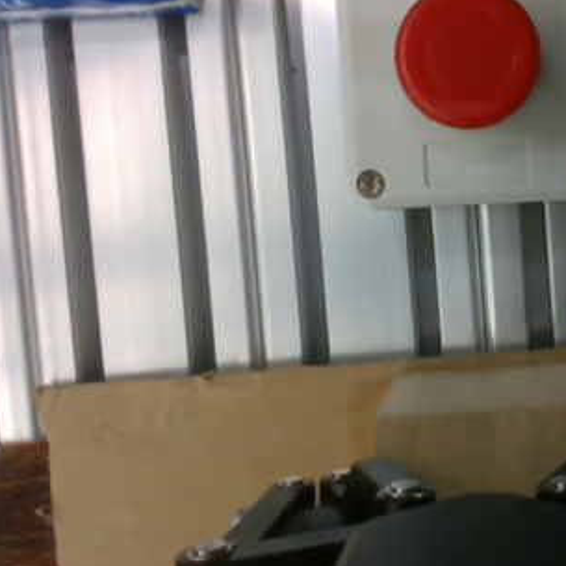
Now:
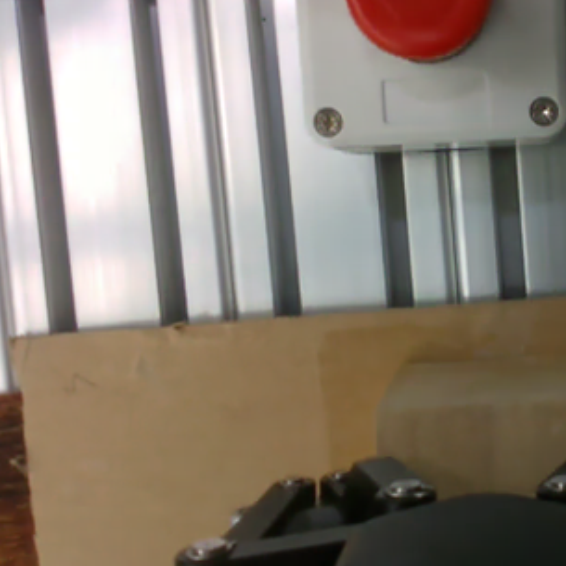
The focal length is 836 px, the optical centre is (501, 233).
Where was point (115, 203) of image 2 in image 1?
[144, 251]
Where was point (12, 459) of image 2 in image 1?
[37, 508]
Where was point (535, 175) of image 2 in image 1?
[563, 224]
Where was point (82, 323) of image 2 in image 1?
[110, 371]
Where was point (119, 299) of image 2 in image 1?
[147, 347]
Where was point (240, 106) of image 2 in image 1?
[270, 155]
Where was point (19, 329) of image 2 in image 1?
[46, 377]
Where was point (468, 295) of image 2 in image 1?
[496, 345]
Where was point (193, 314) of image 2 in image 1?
[222, 362]
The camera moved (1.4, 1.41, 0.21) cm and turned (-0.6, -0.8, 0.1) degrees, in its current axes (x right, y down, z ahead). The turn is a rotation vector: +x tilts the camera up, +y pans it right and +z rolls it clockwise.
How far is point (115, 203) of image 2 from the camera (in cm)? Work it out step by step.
In image 1: (144, 251)
Lens distortion: small
Corrected for the turn = (144, 251) rotated by (0.6, 0.8, -0.1) degrees = (158, 243)
Disparity in x = 158 - 115 = 43 px
Pixels from centre = 158 - 501 = -343 px
Depth = (focal length * move right - pixels from centre * move ahead) / disparity = (836 * 1.4 - (-343) * 0.21) / 43 = (1170.4 - (-72.03)) / 43 = 1242.43 / 43 = 28.9 cm
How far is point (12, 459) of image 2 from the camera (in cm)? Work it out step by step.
In image 1: (37, 508)
Lens distortion: small
Corrected for the turn = (37, 508) rotated by (0.6, 0.8, -0.1) degrees = (54, 497)
Disparity in x = 54 - 12 = 42 px
Pixels from centre = 54 - 501 = -447 px
Depth = (focal length * move right - pixels from centre * move ahead) / disparity = (836 * 1.4 - (-447) * 0.21) / 42 = (1170.4 - (-93.87)) / 42 = 1264.27 / 42 = 30.1 cm
